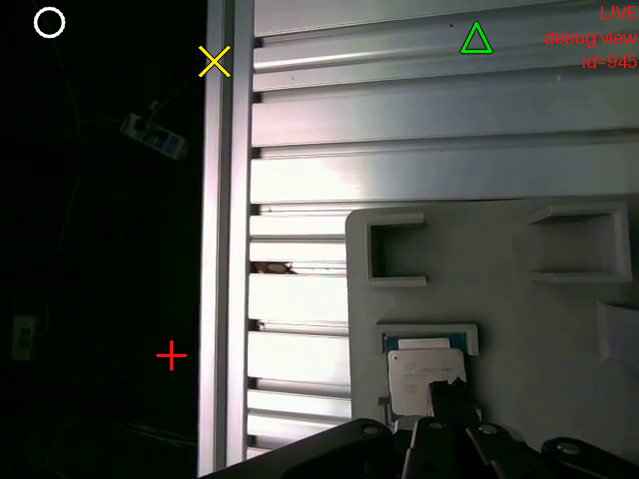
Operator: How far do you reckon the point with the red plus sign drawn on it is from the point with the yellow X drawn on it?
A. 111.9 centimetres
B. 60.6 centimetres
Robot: A
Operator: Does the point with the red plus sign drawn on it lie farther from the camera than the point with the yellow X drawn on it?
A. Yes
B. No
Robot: A
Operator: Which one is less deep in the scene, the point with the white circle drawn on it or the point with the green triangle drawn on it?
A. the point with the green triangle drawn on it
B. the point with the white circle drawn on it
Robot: A
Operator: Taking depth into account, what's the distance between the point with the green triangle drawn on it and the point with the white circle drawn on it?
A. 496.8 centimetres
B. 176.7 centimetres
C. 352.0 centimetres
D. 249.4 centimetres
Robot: B
